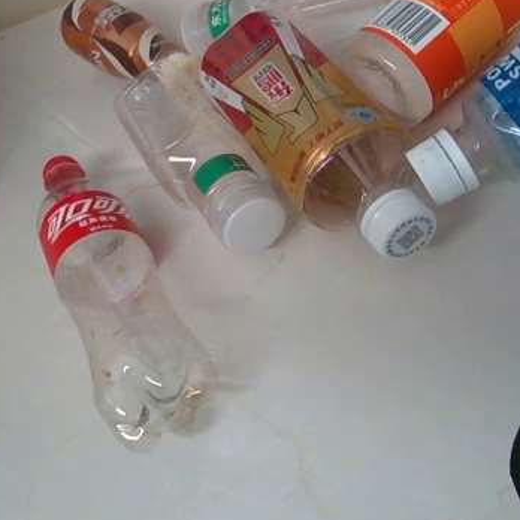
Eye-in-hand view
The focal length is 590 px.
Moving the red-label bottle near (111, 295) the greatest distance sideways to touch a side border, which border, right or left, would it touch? Right.
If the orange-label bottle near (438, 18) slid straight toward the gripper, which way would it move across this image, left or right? Left.
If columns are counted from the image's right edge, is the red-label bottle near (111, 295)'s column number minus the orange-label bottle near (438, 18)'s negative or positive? Positive.
